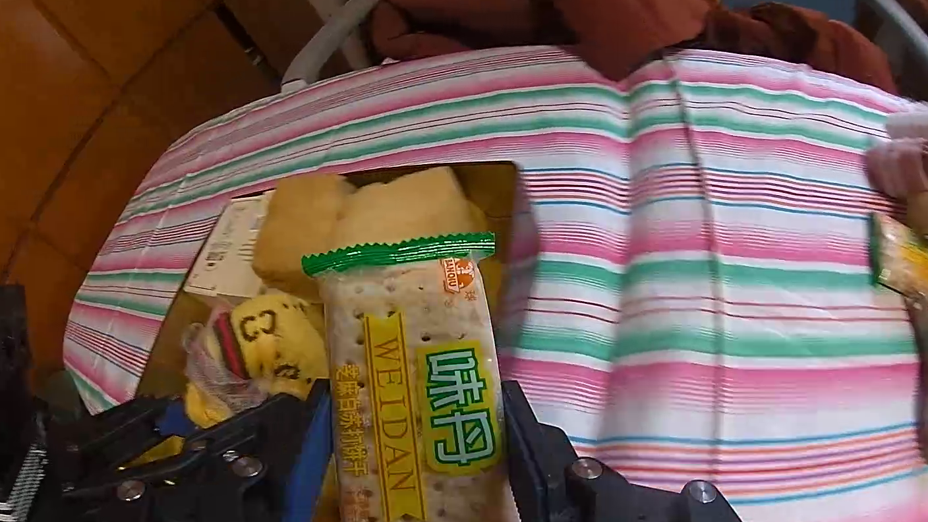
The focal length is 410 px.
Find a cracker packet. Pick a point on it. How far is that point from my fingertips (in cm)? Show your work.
Where the fingertips would meet: pixel (418, 394), depth ≈ 12.9 cm
Cracker packet: pixel (422, 464), depth ≈ 10.0 cm
Ahead = object depth − fingertip depth = 10.0 − 12.9 = -2.9 cm
Right of the fingertips ≈ 0.1 cm
Down from the fingertips ≈ 1.2 cm
Distance = √(ahead² + right² + down²) = √((-2.9)² + 0.1² + 1.2²) = 3.1 cm
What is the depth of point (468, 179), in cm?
24.2
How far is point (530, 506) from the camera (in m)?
0.077
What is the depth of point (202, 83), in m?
0.888
